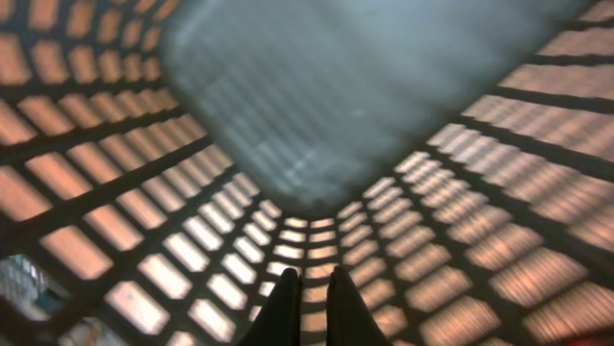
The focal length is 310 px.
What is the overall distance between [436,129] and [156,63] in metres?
0.26

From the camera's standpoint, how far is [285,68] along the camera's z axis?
0.929 ft

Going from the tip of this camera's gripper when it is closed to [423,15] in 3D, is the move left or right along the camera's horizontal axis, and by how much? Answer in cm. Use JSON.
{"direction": "right", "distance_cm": 9.9}

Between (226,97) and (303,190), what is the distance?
0.380ft

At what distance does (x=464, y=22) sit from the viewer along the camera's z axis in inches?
10.36

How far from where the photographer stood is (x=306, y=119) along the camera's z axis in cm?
29.4

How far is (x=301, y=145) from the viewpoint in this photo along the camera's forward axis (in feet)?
0.99

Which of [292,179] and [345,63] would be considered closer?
[345,63]

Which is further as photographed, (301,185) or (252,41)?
(301,185)

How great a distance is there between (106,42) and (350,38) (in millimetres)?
191

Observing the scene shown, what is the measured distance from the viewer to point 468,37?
0.872ft

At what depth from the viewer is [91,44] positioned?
210 millimetres

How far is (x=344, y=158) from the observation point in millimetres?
301

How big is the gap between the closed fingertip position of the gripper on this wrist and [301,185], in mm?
217

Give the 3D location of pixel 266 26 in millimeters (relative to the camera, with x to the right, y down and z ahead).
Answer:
(-38, -130, 274)

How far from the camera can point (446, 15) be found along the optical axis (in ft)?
0.86

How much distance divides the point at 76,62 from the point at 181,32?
0.10m

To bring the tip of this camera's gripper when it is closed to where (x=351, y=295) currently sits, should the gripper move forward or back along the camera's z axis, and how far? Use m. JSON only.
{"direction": "back", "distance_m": 0.021}

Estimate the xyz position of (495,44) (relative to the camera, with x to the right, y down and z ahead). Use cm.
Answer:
(16.1, -11.1, 26.6)

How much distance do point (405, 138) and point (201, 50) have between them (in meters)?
0.20

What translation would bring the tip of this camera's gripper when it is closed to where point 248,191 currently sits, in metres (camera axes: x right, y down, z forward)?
(-0.059, -0.016, 0.214)

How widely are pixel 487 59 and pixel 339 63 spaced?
0.13 meters

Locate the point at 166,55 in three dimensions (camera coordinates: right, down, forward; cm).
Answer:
(-12.9, -10.7, 27.9)

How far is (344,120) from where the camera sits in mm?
292
